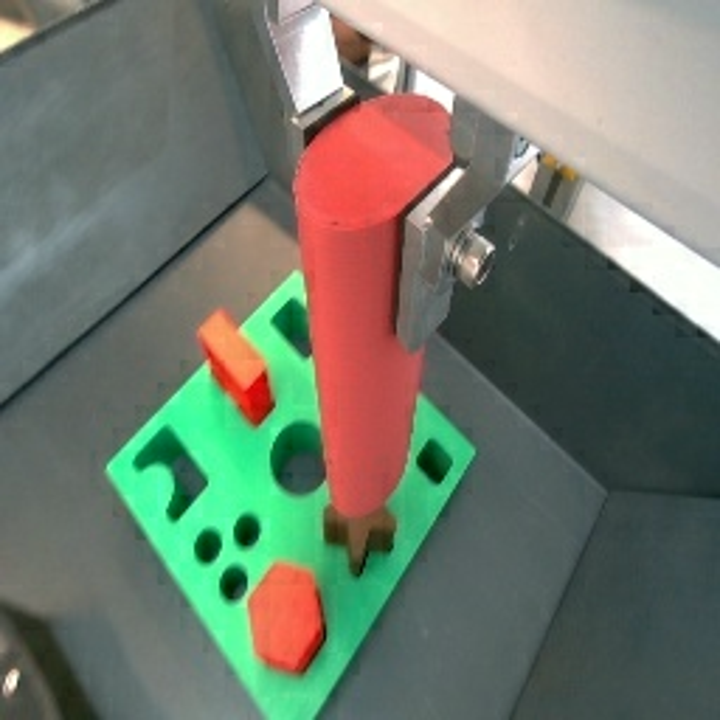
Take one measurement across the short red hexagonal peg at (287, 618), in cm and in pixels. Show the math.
Actual size: about 4.7 cm
Edges: (250, 623), (323, 614)
Apparent size = sqrt((323 - 250)^2 + (623 - 614)^2) = 74 px
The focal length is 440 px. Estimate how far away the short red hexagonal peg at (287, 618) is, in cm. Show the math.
Distance = focal length * actual size / apparent size = 440 * 4.7 / 74 = 27.9 cm
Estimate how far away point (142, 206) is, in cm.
50.7
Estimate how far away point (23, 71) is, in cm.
44.4
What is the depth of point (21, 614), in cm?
33.6
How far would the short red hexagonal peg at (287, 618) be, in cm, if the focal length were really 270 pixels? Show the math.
Distance = focal length * actual size / apparent size = 270 * 4.7 / 74 = 17.1 cm
